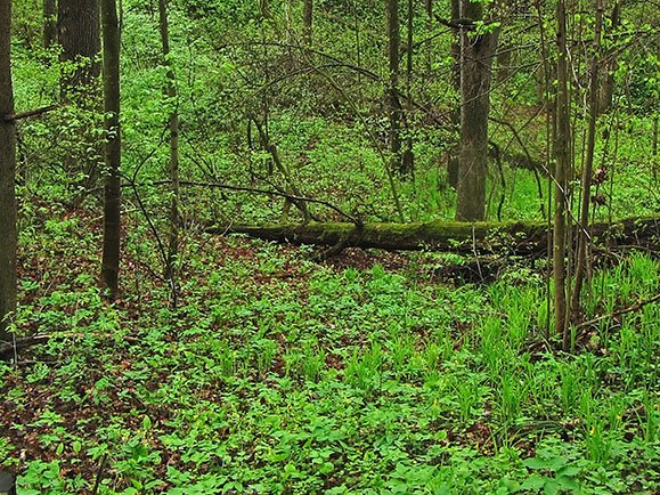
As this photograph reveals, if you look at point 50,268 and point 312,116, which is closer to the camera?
point 50,268

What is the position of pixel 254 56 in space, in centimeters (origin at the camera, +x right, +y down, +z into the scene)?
(-109, -276, 1061)

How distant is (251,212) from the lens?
1019 cm

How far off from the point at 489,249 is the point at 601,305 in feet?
6.99

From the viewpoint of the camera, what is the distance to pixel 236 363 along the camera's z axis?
5.89 metres

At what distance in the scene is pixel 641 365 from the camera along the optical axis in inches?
213

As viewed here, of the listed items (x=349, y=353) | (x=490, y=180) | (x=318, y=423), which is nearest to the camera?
(x=318, y=423)

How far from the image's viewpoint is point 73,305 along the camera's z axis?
6871mm

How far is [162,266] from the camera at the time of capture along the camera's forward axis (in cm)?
799

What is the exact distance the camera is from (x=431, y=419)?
4.76 meters

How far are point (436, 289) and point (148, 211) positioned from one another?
3.49 meters

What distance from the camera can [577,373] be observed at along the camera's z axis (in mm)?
5229

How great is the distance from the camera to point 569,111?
5.92 m

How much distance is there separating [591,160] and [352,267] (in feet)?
11.9

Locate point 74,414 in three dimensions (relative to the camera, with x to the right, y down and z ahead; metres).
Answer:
(-1.78, 1.16, 5.18)

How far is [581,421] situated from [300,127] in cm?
987

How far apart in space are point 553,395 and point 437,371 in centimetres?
83

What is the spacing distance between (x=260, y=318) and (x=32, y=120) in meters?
4.60

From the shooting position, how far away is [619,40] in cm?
544

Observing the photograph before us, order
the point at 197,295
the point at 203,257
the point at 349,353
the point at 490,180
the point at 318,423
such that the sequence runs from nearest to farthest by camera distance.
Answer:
the point at 318,423 → the point at 349,353 → the point at 197,295 → the point at 203,257 → the point at 490,180

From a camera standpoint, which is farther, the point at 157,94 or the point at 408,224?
the point at 408,224

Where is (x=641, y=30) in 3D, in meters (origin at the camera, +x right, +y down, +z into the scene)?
(2.23, -1.56, 5.35)

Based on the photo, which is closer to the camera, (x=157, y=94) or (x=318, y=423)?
(x=318, y=423)
